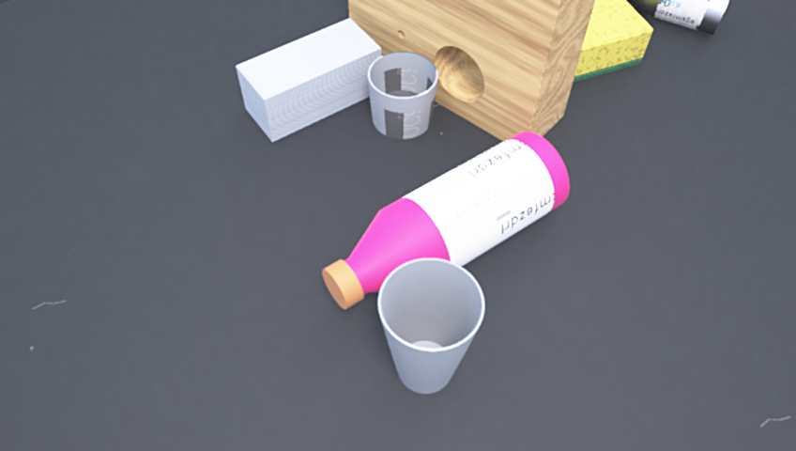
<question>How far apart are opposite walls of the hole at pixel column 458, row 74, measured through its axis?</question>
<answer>~5.1 centimetres</answer>
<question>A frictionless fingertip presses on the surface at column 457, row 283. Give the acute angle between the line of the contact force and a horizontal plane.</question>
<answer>~7 degrees</answer>
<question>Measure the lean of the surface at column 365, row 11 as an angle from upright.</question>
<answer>~0 degrees</answer>
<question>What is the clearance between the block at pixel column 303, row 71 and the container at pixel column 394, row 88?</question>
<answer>~0.8 centimetres</answer>
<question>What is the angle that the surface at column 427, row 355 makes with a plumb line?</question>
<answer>~6 degrees</answer>
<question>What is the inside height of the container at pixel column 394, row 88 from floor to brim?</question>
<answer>~4.0 centimetres</answer>
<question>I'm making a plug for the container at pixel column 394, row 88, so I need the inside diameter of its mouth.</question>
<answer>~5.3 centimetres</answer>
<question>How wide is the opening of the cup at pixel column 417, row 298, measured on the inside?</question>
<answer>~5.7 centimetres</answer>
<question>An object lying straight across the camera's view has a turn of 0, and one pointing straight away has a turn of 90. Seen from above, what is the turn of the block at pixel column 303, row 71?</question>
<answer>~35 degrees</answer>
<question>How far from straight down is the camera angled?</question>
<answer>~36 degrees</answer>
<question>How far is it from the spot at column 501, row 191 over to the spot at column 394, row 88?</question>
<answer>~17.5 centimetres</answer>
